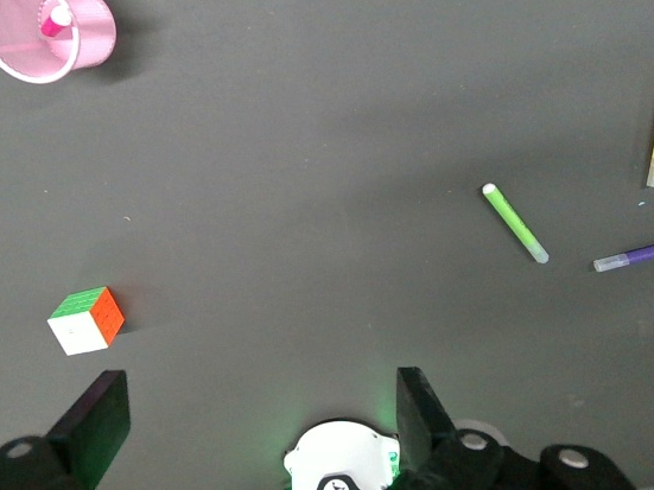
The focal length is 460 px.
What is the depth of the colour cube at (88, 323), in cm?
63.8
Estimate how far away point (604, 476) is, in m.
0.092
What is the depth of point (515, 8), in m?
0.465
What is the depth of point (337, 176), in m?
0.550
